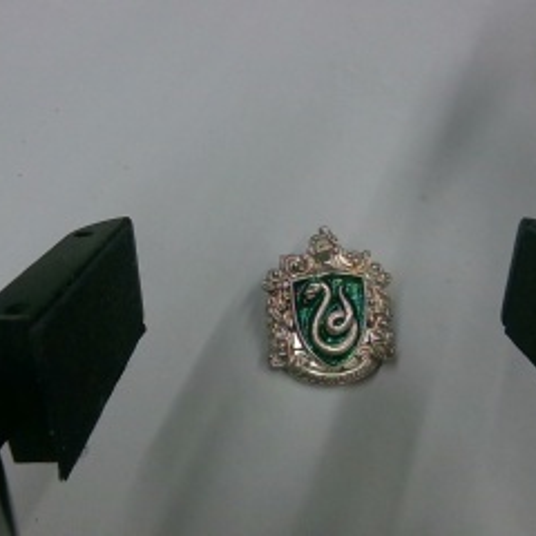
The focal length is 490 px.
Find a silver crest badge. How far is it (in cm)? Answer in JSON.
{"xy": [324, 284], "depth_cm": 12.5}
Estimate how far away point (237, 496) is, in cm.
11.1
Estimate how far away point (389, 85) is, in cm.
18.2
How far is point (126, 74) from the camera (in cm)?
17.6
